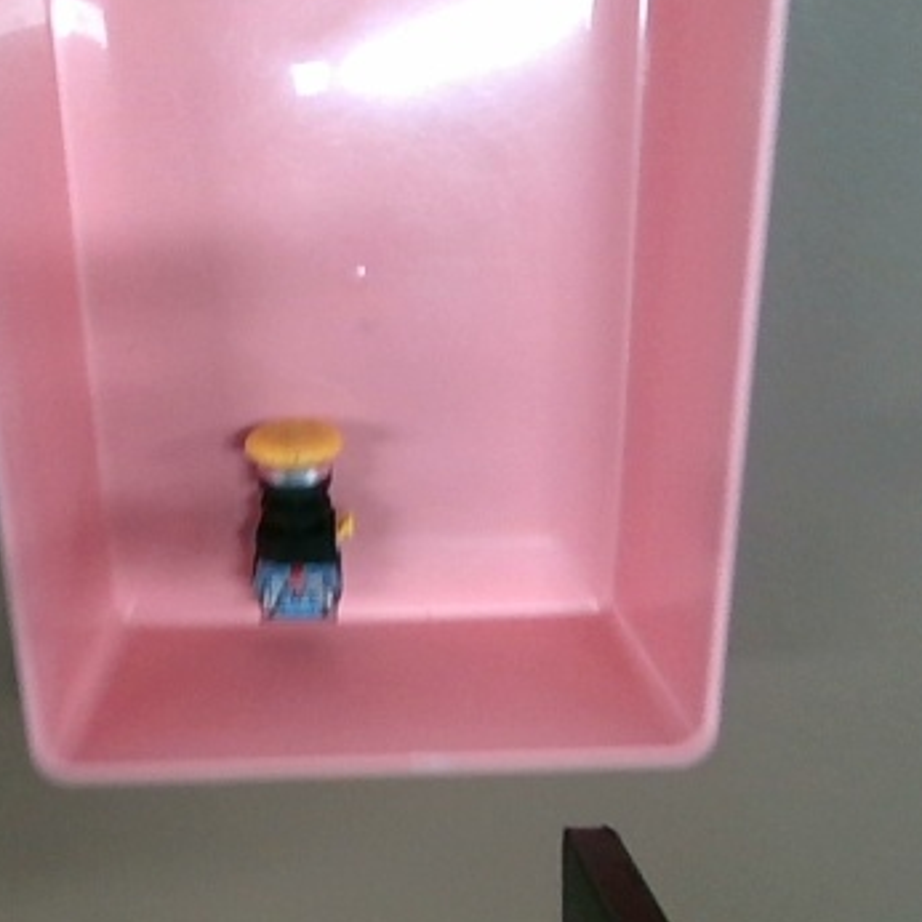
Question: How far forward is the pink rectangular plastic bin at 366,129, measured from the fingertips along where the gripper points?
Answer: 10 in ahead.

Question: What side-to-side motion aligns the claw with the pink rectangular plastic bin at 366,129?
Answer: Approximately 1 in to the right.

